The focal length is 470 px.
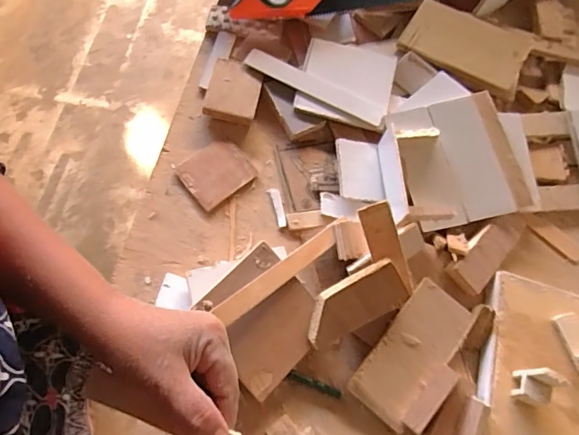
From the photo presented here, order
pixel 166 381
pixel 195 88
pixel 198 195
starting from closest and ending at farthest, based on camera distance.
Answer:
pixel 166 381 → pixel 198 195 → pixel 195 88

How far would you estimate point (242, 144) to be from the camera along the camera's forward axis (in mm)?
542

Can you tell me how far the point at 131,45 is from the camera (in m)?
1.566

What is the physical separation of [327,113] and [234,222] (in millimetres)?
166

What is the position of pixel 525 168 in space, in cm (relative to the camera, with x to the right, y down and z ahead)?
(24.4, -5.6, 54.4)

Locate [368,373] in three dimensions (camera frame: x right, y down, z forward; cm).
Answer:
(6.7, 13.8, 45.7)

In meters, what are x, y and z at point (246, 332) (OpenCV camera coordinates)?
(-0.041, 0.103, 0.437)

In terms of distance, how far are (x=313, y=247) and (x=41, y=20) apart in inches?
64.07

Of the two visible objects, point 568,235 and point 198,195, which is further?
point 568,235

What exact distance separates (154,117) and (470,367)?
4.111 feet

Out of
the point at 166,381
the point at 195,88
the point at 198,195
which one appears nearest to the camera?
the point at 166,381

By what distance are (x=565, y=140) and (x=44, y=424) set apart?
60.2 cm

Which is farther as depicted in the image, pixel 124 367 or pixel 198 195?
pixel 198 195

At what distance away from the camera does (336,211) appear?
0.510 metres

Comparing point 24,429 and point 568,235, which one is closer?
point 24,429

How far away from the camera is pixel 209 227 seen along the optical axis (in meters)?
0.498

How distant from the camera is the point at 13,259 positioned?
318 mm

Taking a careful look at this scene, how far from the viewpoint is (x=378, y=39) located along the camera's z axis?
1.989 feet

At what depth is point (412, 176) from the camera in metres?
0.514

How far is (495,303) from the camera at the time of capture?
1.616 ft

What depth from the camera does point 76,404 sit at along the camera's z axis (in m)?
0.393

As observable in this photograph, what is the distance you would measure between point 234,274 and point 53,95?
1333mm

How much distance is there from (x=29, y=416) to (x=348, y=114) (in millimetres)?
423
